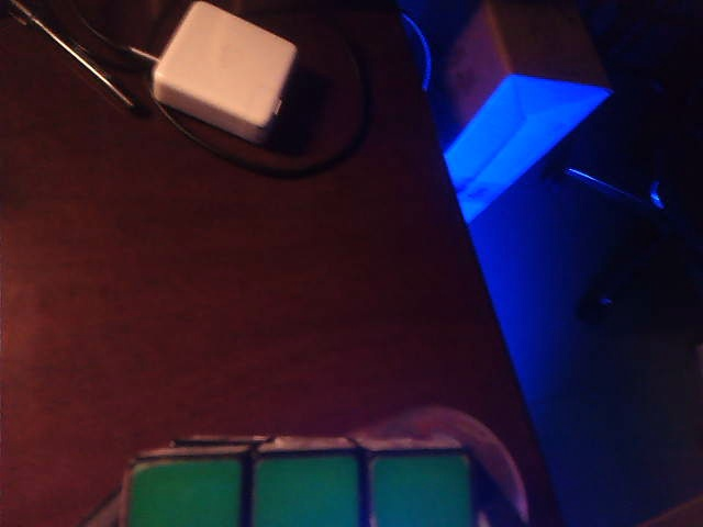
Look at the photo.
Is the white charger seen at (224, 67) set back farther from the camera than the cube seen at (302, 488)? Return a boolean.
True
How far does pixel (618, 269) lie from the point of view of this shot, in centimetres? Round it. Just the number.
142
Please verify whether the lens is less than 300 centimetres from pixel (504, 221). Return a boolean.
True
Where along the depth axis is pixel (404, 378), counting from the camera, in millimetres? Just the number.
326
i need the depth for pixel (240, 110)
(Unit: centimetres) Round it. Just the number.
33
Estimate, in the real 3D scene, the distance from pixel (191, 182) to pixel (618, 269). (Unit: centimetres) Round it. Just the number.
138
